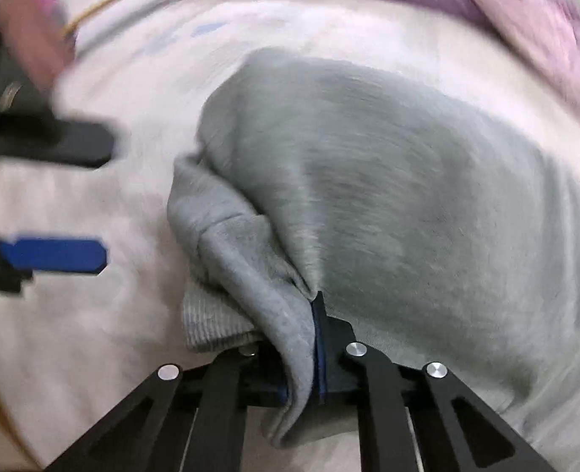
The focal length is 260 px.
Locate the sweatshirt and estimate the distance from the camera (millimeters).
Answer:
(404,195), 121 millimeters

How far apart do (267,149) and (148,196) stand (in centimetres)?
13.1

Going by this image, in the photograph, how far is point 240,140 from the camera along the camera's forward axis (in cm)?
11.6

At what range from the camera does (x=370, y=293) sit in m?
0.121

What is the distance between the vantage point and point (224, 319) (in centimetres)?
8.9

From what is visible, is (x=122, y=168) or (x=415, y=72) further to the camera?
(x=415, y=72)

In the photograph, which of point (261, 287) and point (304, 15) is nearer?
point (261, 287)

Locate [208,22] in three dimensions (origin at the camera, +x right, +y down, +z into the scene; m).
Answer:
(-0.162, -0.411, 0.360)

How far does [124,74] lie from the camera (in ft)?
0.977

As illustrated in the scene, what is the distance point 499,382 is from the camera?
4.24 inches

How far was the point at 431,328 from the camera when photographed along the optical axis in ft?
0.389

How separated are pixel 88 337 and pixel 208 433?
17.3 cm

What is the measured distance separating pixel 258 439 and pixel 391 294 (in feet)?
0.374

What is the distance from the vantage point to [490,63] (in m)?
0.270

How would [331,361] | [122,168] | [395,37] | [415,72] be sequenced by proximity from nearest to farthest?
1. [331,361]
2. [122,168]
3. [415,72]
4. [395,37]

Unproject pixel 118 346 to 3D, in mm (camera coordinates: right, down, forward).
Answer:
(-123, 78, 144)

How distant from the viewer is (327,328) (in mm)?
92

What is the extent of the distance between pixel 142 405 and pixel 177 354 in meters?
0.093
